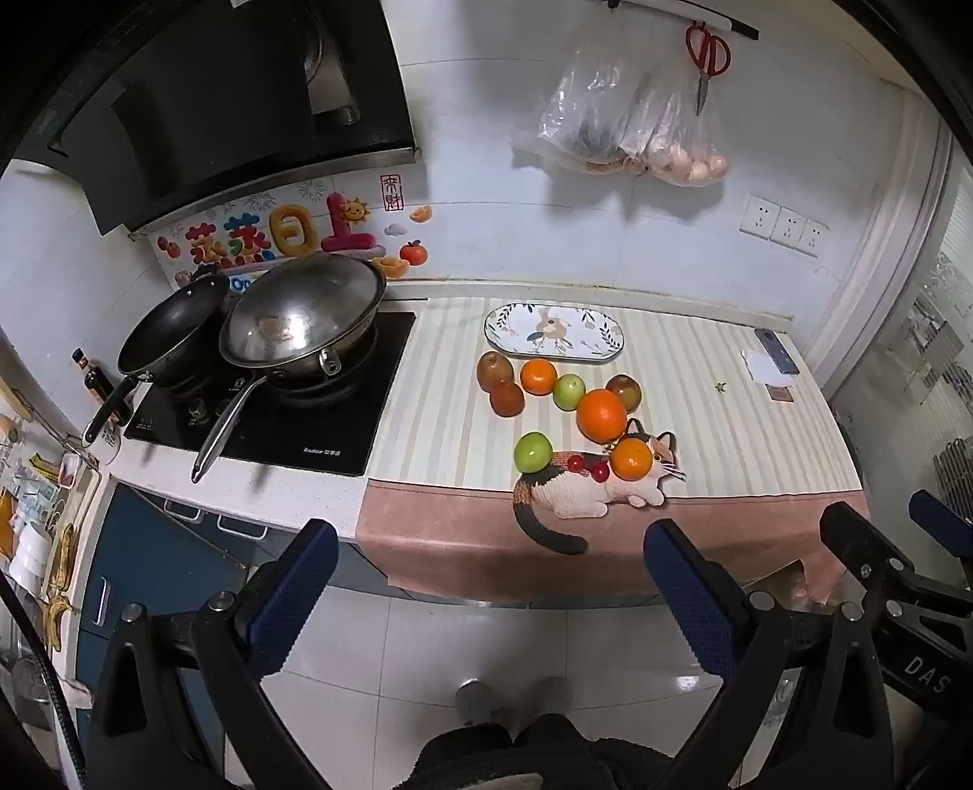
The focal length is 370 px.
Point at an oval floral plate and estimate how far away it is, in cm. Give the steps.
Location: (518, 327)
Opposite edges: (484, 325), (623, 337)
Size in the image = √((623 - 484)² + (337 - 325)²) = 140 px
Actual size ≈ 28.2 cm
Depth = focal length · actual size / size in the image = 370 · 28.2 / 140 = 74.5 cm
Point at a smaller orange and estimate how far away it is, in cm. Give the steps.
Location: (539, 377)
Opposite edges: (520, 370), (555, 382)
Size in the image = √((555 - 520)² + (382 - 370)²) = 37 px
Actual size ≈ 6.2 cm
Depth = focal length · actual size / size in the image = 370 · 6.2 / 37 = 62.0 cm
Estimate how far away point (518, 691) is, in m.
0.925
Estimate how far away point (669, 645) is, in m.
0.987
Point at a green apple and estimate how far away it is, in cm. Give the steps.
Location: (569, 388)
Opposite edges: (559, 407), (577, 376)
Size in the image = √((577 - 559)² + (407 - 376)²) = 36 px
Actual size ≈ 5.9 cm
Depth = focal length · actual size / size in the image = 370 · 5.9 / 36 = 60.6 cm
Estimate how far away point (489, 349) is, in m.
0.720
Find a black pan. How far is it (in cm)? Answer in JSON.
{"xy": [180, 324], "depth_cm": 69.8}
